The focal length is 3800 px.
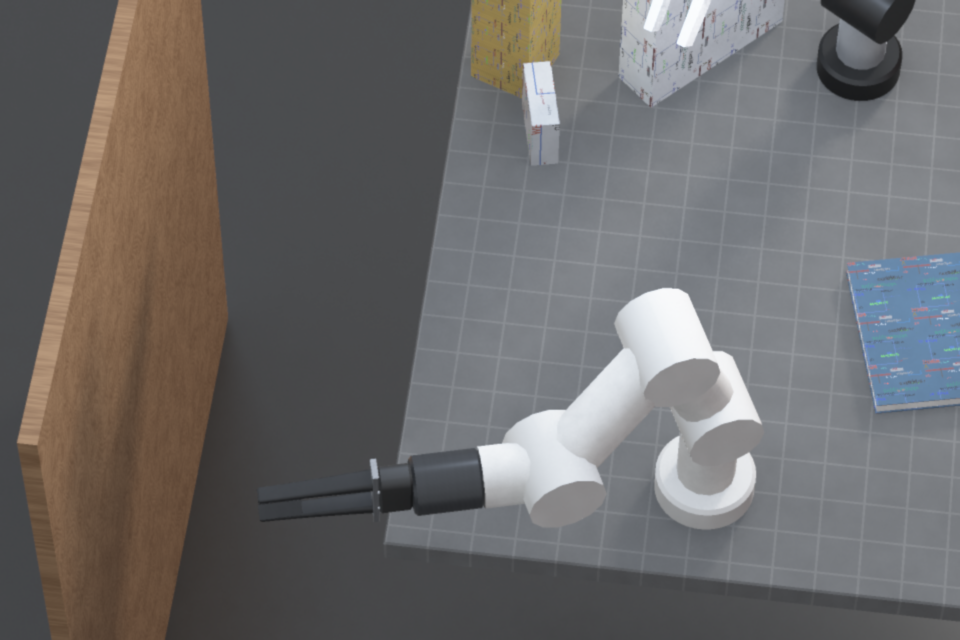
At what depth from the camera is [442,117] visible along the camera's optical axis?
5.211 meters

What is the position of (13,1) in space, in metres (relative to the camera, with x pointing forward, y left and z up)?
(5.321, 0.653, 0.446)

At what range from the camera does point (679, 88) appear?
412.3cm

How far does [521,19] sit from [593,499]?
0.637 meters

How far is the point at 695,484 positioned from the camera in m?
3.781

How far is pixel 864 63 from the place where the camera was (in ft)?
13.413

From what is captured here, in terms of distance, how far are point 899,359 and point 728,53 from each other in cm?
43.6

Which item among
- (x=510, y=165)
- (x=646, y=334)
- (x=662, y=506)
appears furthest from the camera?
(x=510, y=165)

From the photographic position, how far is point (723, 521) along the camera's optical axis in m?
3.799

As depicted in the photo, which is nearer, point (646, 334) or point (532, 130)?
point (646, 334)

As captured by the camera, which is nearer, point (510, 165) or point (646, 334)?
point (646, 334)

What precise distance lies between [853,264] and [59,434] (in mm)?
846

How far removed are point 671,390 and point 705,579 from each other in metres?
0.281

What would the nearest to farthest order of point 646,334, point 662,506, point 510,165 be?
1. point 646,334
2. point 662,506
3. point 510,165

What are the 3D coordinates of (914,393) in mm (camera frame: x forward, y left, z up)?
(3886, -444, -75)

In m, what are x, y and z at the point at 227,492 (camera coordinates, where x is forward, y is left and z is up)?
(4.869, 0.324, -0.221)

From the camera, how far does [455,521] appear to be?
150.17 inches

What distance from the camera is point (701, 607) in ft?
15.676

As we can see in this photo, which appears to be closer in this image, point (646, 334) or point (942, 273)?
point (646, 334)

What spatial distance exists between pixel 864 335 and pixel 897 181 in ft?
0.706

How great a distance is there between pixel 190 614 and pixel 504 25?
1079 mm

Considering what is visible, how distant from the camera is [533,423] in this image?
3598 millimetres

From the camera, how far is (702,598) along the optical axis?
4786mm
